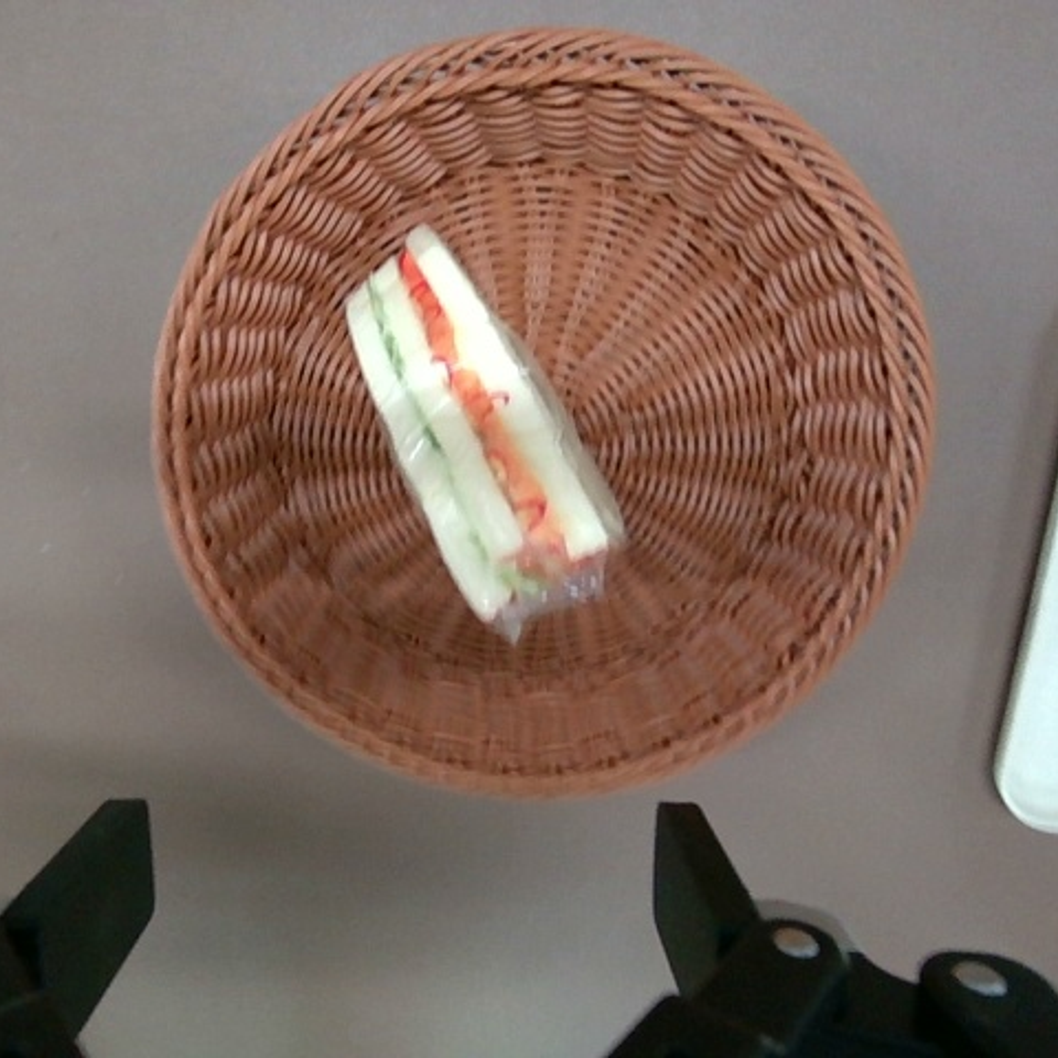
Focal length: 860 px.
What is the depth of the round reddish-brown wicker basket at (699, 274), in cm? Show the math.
Real span ≈ 28.4 cm
Opposite edges: (155, 413), (931, 413)
Apparent span = 931 - 155 = 776 px
Distance from the camera = focal length × real span / apparent span = 860 × 28.4 / 776 = 31.5 cm
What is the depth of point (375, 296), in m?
0.317
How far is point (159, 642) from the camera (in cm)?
41.1
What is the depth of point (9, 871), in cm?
45.6
